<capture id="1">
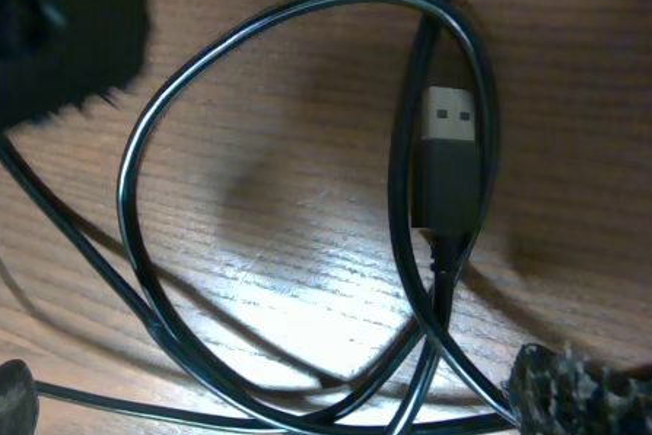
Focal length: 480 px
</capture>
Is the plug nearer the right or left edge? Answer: right
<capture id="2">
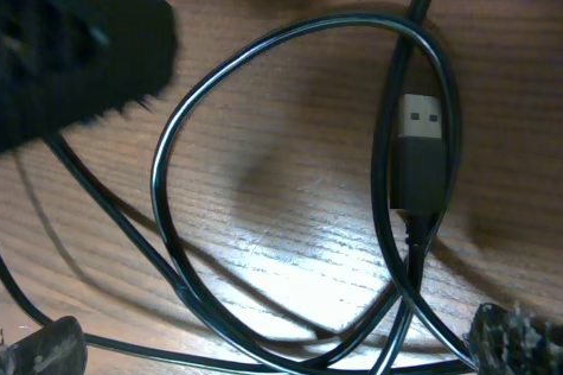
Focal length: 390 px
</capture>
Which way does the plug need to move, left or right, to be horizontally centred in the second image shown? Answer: left
